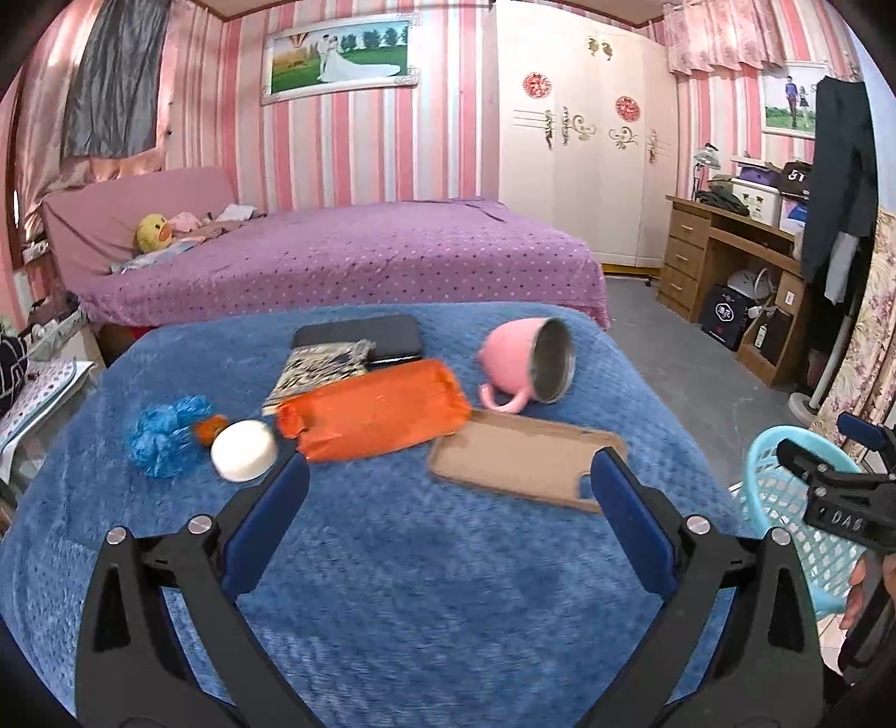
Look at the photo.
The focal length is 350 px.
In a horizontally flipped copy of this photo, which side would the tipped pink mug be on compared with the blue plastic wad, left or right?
Left
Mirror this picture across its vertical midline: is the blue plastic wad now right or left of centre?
Right
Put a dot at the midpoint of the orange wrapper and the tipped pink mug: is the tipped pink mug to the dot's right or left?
Right
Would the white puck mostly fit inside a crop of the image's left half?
Yes
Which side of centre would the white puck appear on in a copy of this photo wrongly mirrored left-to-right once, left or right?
Right
